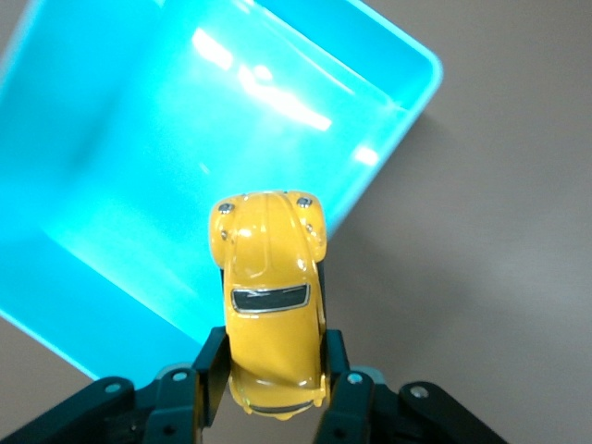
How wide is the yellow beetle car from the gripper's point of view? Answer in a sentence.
That'd be about 3.9 centimeters.
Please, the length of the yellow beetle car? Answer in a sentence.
It measures roughly 9.1 centimeters.
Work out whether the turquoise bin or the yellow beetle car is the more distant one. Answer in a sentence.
I think the turquoise bin.
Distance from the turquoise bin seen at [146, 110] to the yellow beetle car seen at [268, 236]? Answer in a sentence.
It comes to 27.1 centimeters.
